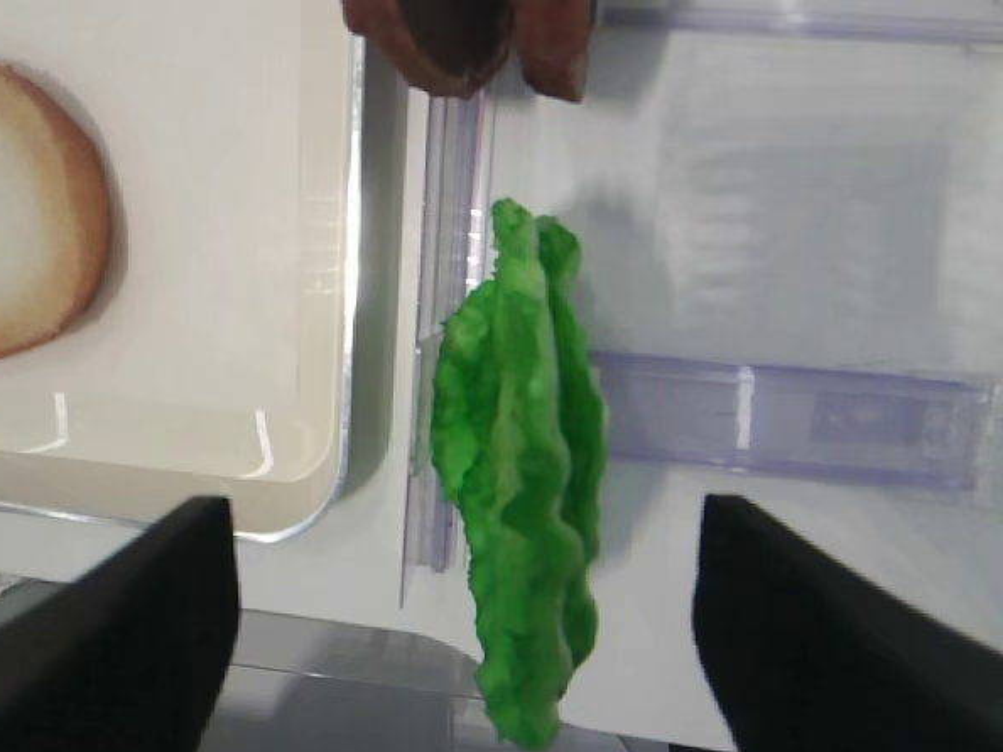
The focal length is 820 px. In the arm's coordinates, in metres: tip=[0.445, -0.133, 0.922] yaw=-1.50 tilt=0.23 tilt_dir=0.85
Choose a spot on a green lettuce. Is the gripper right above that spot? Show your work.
Green lettuce: pixel (524, 458)
Spot straight below the gripper: (480, 506)
Offset right in the picture: about 0.008 m
Offset up in the picture: about 0.009 m
Picture right, in the arm's axes = (cos(yaw), sin(yaw)) = (cos(-1.50), sin(-1.50)) = (0.071, -0.997)
Picture up, in the arm's axes = (-sin(yaw), cos(yaw)) = (0.997, 0.071)
Move = offset right * picture right + offset up * picture up = 0.008 * (0.071, -0.997) + 0.009 * (0.997, 0.071) = (0.010, -0.007) m
New position = tip + move = (0.445, -0.133) + (0.010, -0.007) = (0.455, -0.140) m
Distance to move = sqrt(0.010^2 + (-0.007)^2) = 0.012 m
Lined up (within 0.02 m)? 0.012 < 0.02, so yes
